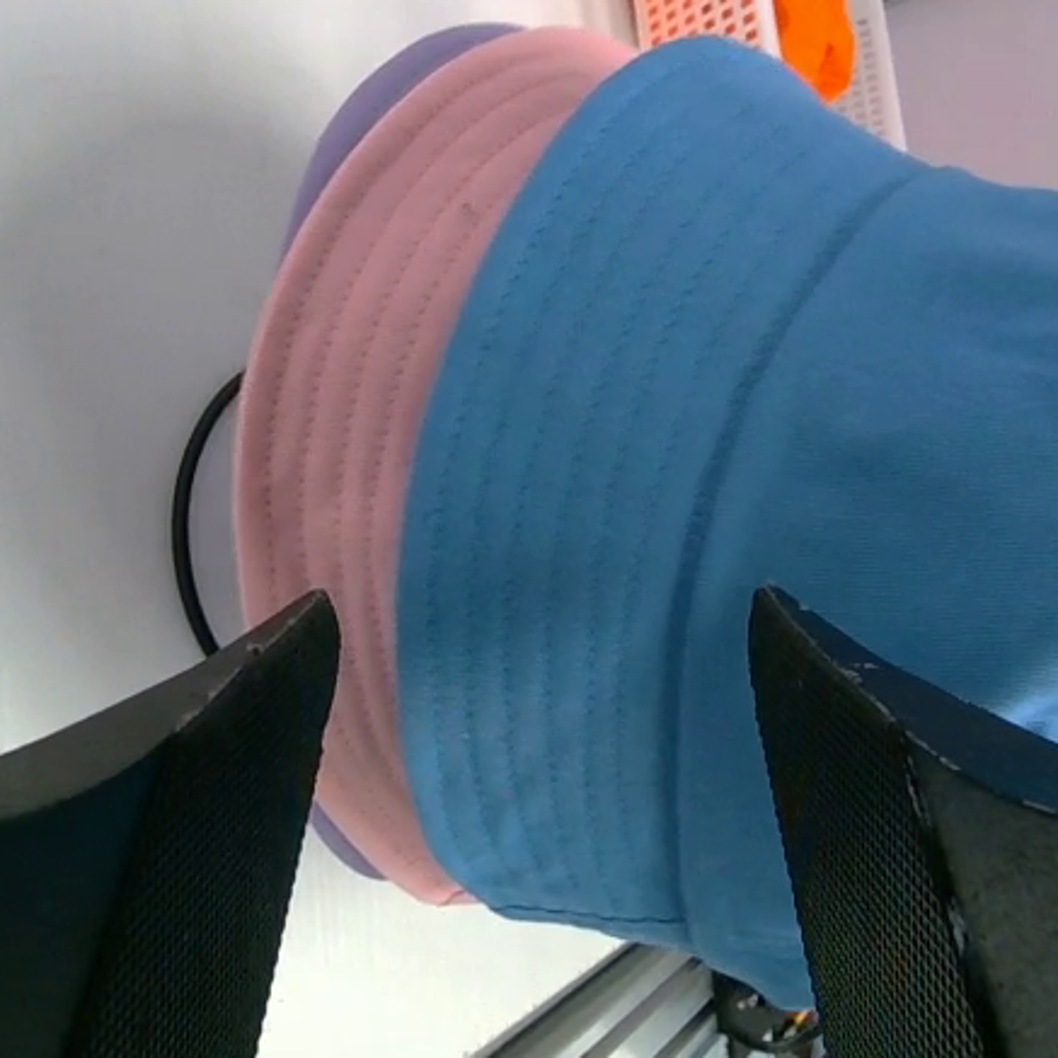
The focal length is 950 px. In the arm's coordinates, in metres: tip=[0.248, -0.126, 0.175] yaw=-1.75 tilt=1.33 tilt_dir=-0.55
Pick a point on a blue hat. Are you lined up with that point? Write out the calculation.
Blue hat: pixel (991, 417)
Spot straight below the gripper: (402, 623)
Offset right in the image ≈ 0.031 m
Offset up in the image ≈ 0.027 m
Image right, in the arm's axes = (cos(yaw), sin(yaw)) = (cos(-1.75), sin(-1.75)) = (-0.178, -0.984)
Image up, in the arm's axes = (-sin(yaw), cos(yaw)) = (0.984, -0.178)
Move = offset right × image right + offset up × image up = 0.031 × (-0.178, -0.984) + 0.027 × (0.984, -0.178) = (0.021, -0.035) m
Goal = tip + move = (0.248, -0.126) + (0.021, -0.035) = (0.269, -0.161) m
Distance to move = √(0.021² + (-0.035)²) = 0.041 m
Lined up (within 0.02 m)? 0.041 ≥ 0.02, so no
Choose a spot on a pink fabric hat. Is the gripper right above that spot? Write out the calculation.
Pink fabric hat: pixel (378, 269)
Spot straight below the gripper: (402, 623)
Offset right in the image ≈ -0.007 m
Offset up in the image ≈ 0.066 m
Image right, in the arm's axes = (cos(yaw), sin(yaw)) = (cos(-1.75), sin(-1.75)) = (-0.178, -0.984)
Image up, in the arm's axes = (-sin(yaw), cos(yaw)) = (0.984, -0.178)
Move = offset right × image right + offset up × image up = -0.007 × (-0.178, -0.984) + 0.066 × (0.984, -0.178) = (0.066, -0.005) m
Goal = tip + move = (0.248, -0.126) + (0.066, -0.005) = (0.314, -0.131) m
Distance to move = √(0.066² + (-0.005)²) = 0.066 m
Lined up (within 0.02 m)? 0.066 ≥ 0.02, so no
